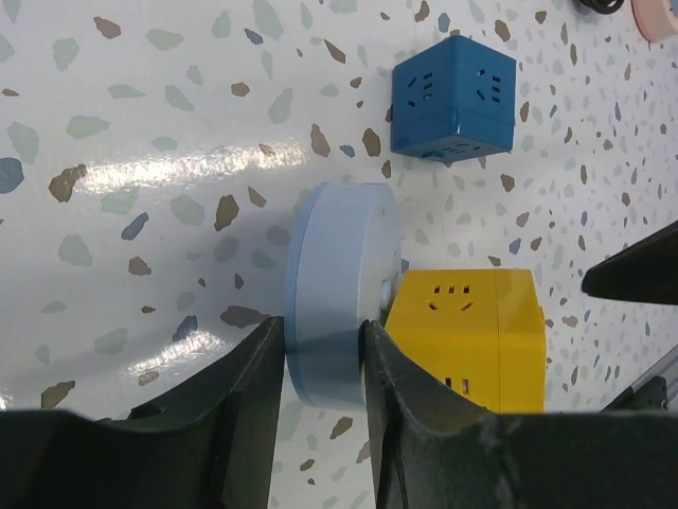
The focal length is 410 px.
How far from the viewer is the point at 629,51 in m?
0.471

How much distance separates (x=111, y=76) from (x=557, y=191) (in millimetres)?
380

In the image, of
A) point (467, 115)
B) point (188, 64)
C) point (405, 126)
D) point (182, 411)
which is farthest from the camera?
point (405, 126)

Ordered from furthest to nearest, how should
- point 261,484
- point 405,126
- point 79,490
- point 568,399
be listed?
point 568,399, point 405,126, point 261,484, point 79,490

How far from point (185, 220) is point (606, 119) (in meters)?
0.457

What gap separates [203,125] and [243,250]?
2.74 inches

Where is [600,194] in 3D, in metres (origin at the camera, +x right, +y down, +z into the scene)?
(0.278, -0.069, 0.447)

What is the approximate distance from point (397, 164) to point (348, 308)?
0.581 feet

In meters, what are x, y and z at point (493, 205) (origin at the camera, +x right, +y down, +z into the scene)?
(0.125, -0.045, 0.349)

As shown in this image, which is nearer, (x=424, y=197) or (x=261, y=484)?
(x=261, y=484)

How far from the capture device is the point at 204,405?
0.074 m

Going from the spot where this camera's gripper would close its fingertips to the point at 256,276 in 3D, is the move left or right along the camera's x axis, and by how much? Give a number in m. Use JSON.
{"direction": "left", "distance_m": 0.043}

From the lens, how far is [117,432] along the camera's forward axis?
0.129ft

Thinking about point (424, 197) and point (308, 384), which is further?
point (424, 197)

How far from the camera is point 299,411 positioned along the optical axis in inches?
10.05

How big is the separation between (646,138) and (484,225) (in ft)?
1.064

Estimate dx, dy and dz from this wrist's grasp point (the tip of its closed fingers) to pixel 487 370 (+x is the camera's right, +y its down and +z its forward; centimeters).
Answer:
(6.0, 1.7, 0.3)

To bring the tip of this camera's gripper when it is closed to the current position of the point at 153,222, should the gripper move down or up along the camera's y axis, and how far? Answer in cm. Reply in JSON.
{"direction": "up", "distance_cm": 4.2}

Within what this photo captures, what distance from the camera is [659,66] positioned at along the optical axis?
51.3 centimetres

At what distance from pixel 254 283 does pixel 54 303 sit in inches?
3.75

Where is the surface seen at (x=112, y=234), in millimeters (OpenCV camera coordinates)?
(-112, -11, 196)

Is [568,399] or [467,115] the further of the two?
[568,399]

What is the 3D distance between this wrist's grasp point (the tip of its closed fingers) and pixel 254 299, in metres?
0.099

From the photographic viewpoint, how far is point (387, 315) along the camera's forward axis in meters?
0.177

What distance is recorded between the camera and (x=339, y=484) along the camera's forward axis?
0.274m

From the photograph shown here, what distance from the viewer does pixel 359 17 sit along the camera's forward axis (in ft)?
0.879

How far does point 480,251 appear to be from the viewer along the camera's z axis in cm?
34.2
